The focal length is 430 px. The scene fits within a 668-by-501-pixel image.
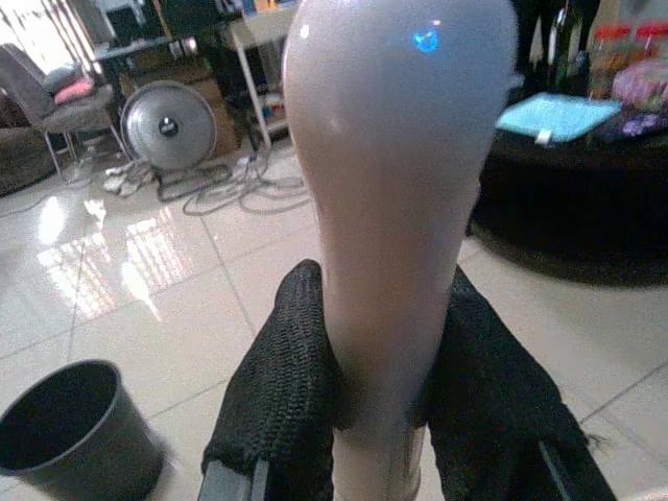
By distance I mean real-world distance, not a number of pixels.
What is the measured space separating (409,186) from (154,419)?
1.15 m

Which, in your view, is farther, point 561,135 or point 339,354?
point 561,135

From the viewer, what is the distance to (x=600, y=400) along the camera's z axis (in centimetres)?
87.4

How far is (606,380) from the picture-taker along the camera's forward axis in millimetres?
902

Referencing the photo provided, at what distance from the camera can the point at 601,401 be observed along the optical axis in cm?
87.2

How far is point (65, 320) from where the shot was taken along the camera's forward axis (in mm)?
1454

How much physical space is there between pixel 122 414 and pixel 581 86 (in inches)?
54.04

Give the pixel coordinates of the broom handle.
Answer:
(391,199)

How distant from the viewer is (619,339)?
970mm

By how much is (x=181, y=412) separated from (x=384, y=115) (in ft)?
3.71

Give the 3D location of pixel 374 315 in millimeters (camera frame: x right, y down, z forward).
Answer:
(5, 9, 60)

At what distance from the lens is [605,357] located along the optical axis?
3.089ft

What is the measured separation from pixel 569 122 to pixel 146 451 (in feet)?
3.89

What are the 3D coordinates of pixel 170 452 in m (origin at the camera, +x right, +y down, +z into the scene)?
(-0.376, 0.454, 0.964)

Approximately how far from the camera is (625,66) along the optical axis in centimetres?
120.4

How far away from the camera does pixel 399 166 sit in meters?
0.07

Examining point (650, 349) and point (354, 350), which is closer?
point (354, 350)

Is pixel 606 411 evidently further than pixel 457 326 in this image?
Yes
